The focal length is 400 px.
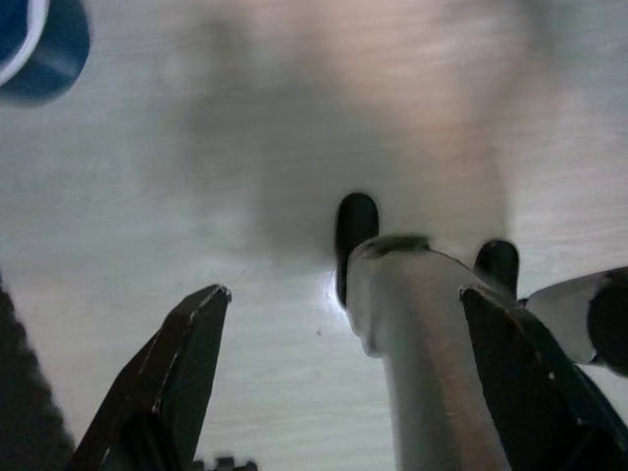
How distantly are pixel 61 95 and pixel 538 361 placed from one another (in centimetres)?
73.9

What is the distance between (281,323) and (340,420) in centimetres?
20.0

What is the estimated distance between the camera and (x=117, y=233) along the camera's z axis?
65.0 centimetres

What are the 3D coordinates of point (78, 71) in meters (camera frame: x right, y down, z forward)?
(-0.357, -0.247, 0.596)

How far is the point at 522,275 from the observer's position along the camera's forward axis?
2.089 ft

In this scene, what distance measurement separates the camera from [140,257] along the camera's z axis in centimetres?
64.6

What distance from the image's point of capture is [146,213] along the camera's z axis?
63.7cm

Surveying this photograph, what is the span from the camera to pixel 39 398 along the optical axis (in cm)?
66.2

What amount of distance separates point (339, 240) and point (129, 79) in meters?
0.420

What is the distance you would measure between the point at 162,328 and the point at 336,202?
21.86 inches

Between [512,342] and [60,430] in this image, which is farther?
[60,430]

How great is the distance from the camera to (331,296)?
652 millimetres

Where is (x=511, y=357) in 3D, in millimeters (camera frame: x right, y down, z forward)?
(43, 27, 86)

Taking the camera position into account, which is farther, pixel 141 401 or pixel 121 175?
pixel 121 175

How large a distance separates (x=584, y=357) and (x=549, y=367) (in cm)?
40.5

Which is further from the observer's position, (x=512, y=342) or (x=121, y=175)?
(x=121, y=175)

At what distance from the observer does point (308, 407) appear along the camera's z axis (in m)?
0.677

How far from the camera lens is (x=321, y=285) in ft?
2.139

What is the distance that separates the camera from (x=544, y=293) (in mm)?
448

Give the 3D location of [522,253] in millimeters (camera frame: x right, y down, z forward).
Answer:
(334, 31, 636)

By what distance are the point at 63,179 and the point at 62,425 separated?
0.423 m
